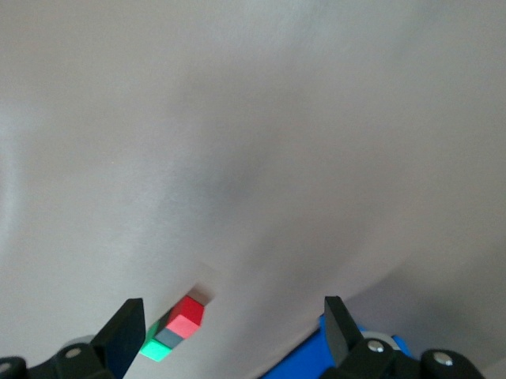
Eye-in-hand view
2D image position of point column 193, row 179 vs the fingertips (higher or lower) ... higher
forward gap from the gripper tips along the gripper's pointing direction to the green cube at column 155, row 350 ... 253 mm
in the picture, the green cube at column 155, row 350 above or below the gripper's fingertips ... below
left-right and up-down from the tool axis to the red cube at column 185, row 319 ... left 80 mm, down 140 mm
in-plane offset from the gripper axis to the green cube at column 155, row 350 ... left 130 mm, down 202 mm
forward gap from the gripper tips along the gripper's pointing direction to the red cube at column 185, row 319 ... 230 mm
